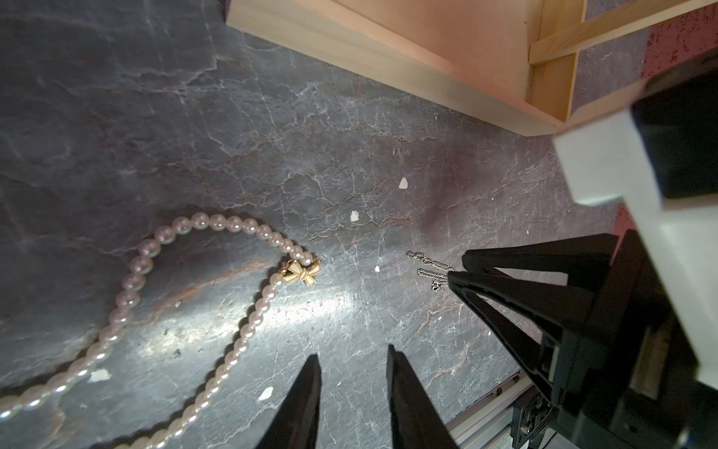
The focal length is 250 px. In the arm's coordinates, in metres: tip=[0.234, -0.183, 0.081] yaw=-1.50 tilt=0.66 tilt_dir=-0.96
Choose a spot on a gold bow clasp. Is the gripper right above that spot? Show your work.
Gold bow clasp: pixel (301, 272)
Spot straight below the gripper: (291, 296)
Offset right in the image ≈ 0.004 m
Offset up in the image ≈ 0.016 m
Image right, in the arm's axes = (cos(yaw), sin(yaw)) = (cos(-1.50), sin(-1.50)) = (0.071, -0.997)
Image up, in the arm's axes = (-sin(yaw), cos(yaw)) = (0.997, 0.071)
Move = offset right · image right + offset up · image up = 0.004 · (0.071, -0.997) + 0.016 · (0.997, 0.071) = (0.016, -0.003) m
New position = tip + move = (0.234, -0.183) + (0.016, -0.003) = (0.250, -0.186) m
Distance to move = √(0.016² + (-0.003)²) = 0.016 m
Lined up (within 0.02 m)? 0.016 < 0.02, so yes
